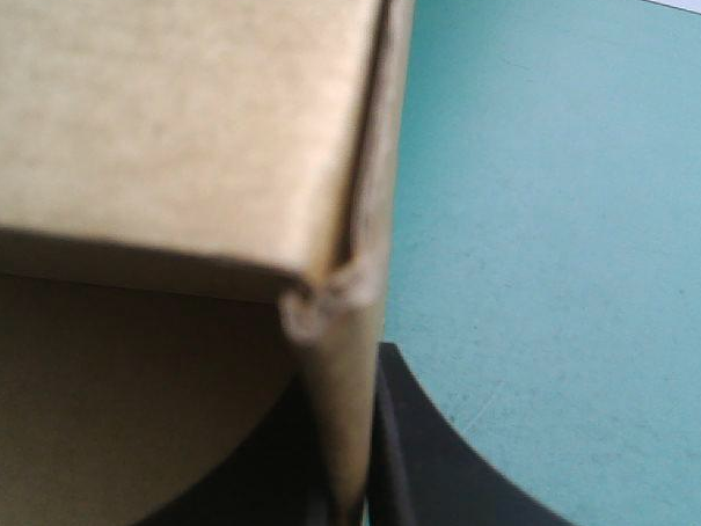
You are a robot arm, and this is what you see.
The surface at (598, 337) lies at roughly 24 cm from the camera.
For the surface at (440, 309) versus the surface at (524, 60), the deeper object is the surface at (524, 60).
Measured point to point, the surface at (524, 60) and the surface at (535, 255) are 13 cm apart.
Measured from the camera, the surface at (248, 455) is 8 cm away.
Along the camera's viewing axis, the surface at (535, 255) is 26 cm out.
